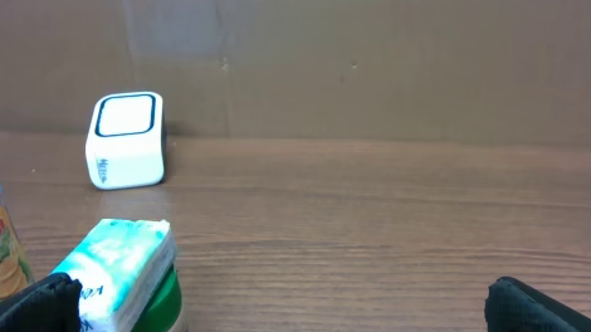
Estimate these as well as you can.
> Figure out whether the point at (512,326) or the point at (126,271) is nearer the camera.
the point at (512,326)
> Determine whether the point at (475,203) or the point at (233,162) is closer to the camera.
the point at (475,203)
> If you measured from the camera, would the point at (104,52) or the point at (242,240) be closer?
the point at (242,240)
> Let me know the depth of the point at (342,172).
535 mm
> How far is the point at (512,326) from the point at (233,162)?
500 mm
